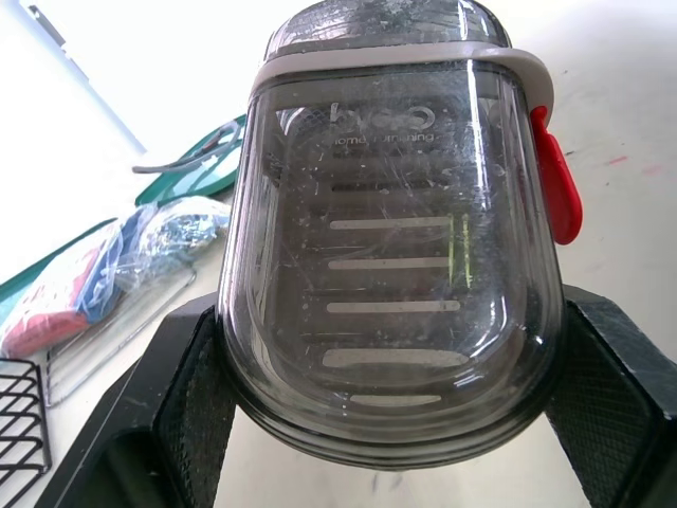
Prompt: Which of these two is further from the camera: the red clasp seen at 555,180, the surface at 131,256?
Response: The surface at 131,256 is the farther one.

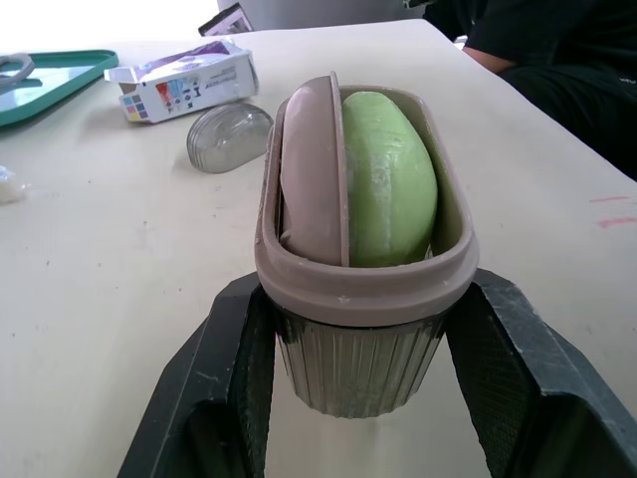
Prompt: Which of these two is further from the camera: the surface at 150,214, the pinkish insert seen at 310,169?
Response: The surface at 150,214 is the farther one.

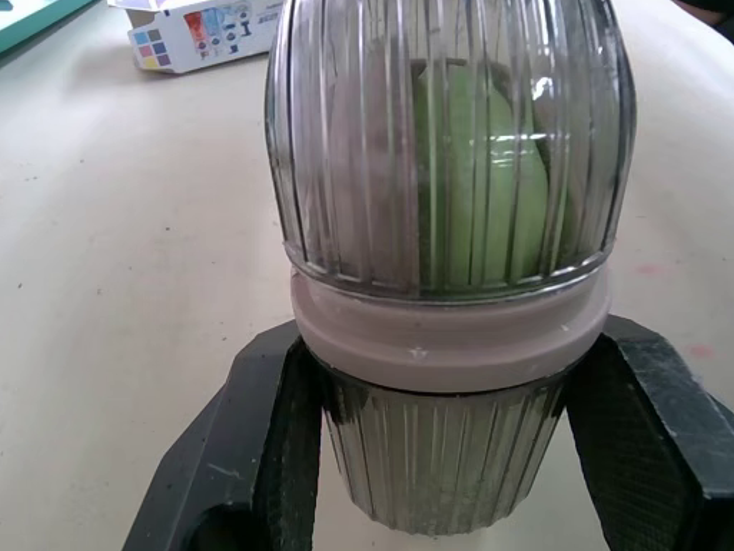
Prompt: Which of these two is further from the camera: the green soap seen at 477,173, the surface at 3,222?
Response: The surface at 3,222 is the farther one.

